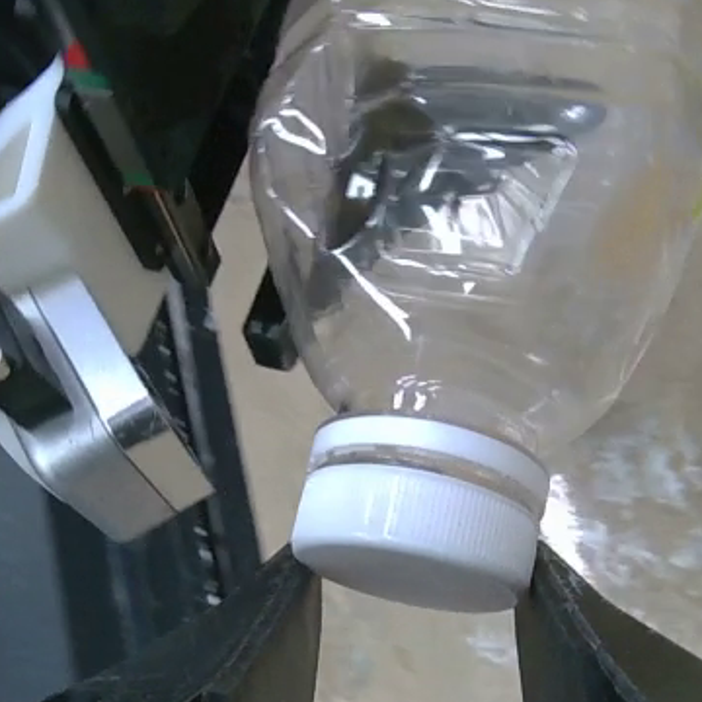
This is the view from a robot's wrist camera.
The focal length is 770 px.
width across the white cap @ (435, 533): 4 centimeters
